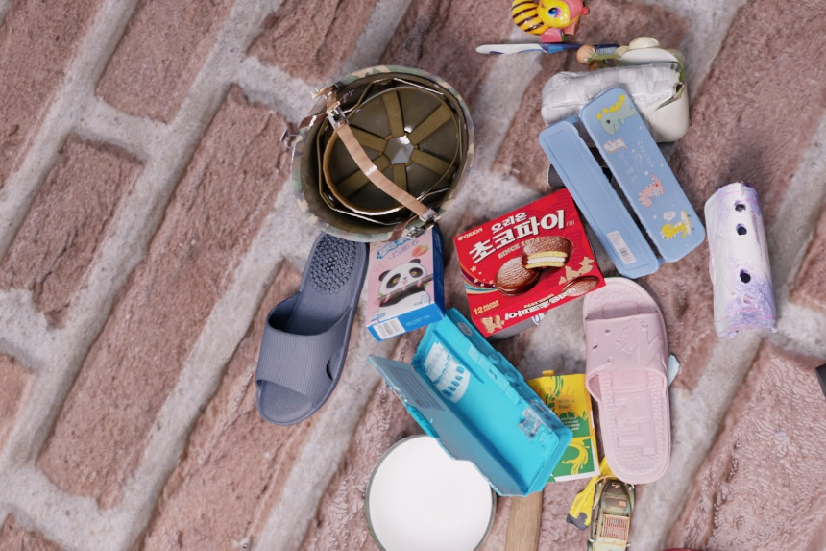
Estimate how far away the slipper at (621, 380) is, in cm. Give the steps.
Opposite edges: (622, 277), (631, 483)
True size parallel to the image plane ≈ 23.3 cm
Size in the image = √((631 − 622)² + (483 − 277)²) = 206 px
Focal length ≈ 880 px
Depth = focal length × true size / size in the image = 880 × 23.3 / 206 = 99.5 cm
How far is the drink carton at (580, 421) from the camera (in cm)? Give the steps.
Opposite edges: (549, 370), (575, 479)
True size parallel to the image plane ≈ 12.8 cm
Size in the image = √((575 − 549)² + (479 − 370)²) = 112 px
Depth = focal length × true size / size in the image = 880 × 12.8 / 112 = 100.6 cm
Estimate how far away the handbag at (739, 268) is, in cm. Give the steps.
Opposite edges: (729, 183), (747, 330)
True size parallel to the image plane ≈ 16.2 cm
Size in the image = √((747 − 729)² + (330 − 183)²) = 148 px
Depth = focal length × true size / size in the image = 880 × 16.2 / 148 = 96.3 cm
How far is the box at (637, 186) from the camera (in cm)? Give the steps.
Opposite edges: (583, 106), (678, 260)
True size parallel to the image plane ≈ 20.4 cm
Size in the image = √((678 − 583)² + (260 − 106)²) = 181 px
Depth = focal length × true size / size in the image = 880 × 20.4 / 181 = 99.2 cm
